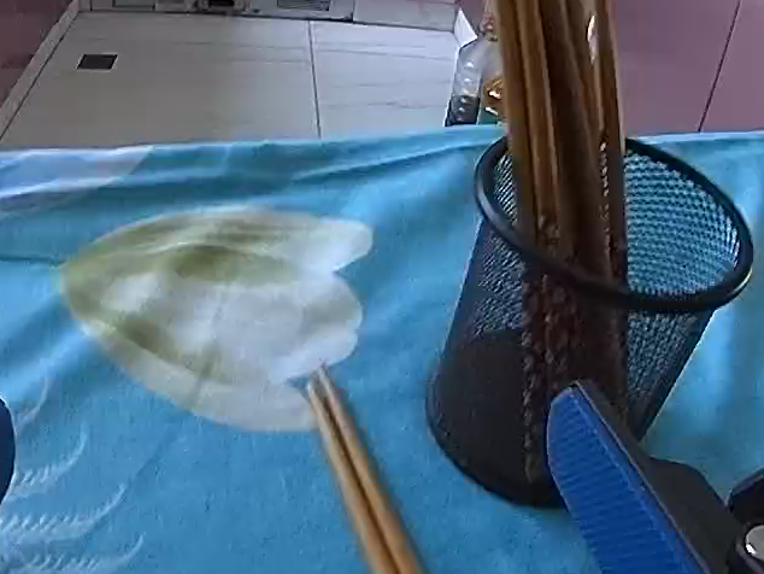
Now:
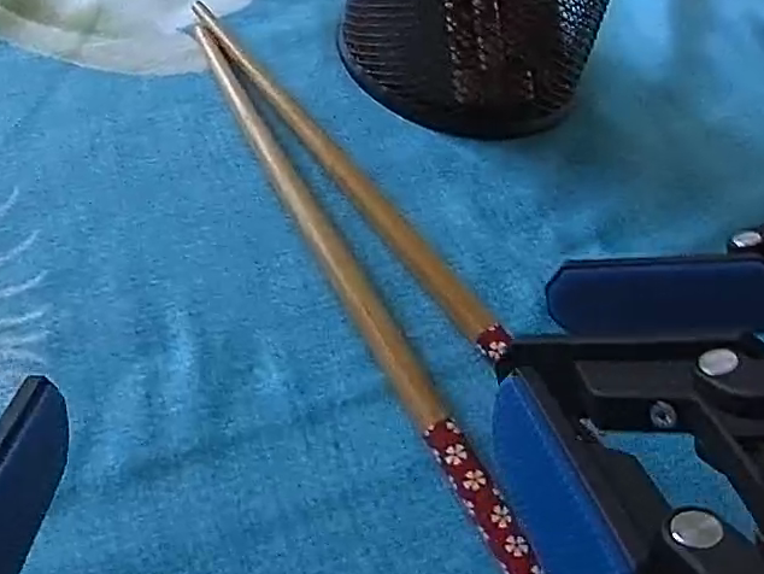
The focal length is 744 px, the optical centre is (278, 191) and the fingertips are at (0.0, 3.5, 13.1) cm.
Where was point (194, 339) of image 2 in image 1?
out of view
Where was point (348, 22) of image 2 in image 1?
[439, 388]
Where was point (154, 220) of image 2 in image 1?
out of view
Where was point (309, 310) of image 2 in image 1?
out of view
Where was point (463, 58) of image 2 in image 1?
[535, 445]
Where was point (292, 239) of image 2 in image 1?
out of view
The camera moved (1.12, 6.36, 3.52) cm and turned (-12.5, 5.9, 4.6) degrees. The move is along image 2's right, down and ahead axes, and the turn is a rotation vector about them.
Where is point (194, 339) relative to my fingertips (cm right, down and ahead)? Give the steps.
In image 1: out of view, so can't triangulate
Depth ≈ 16.0 cm
Right of the camera = (x - centre x) × depth / focal length = (194 - 278) × 16.0 / 744 = -1.8 cm
Down from the camera = (y - centre y) × depth / focal length = (339 - 191) × 16.0 / 744 = 3.2 cm
From the fingertips = (right, down, depth) - fingertips = (-1.8, 3.2, 16.0) - (0.0, 3.5, 13.1) = (-1.8, -0.3, 2.9) cm
Would closing now pinch that exact spot? no
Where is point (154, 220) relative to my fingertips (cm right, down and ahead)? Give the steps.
In image 1: out of view, so can't triangulate
Depth ≈ 18.3 cm
Right of the camera = (x - centre x) × depth / focal length = (154 - 278) × 18.3 / 744 = -3.1 cm
Down from the camera = (y - centre y) × depth / focal length = (220 - 191) × 18.3 / 744 = 0.7 cm
From the fingertips = (right, down, depth) - fingertips = (-3.1, 0.7, 18.3) - (0.0, 3.5, 13.1) = (-3.1, -2.8, 5.2) cm
Would closing now pinch that exact spot? no
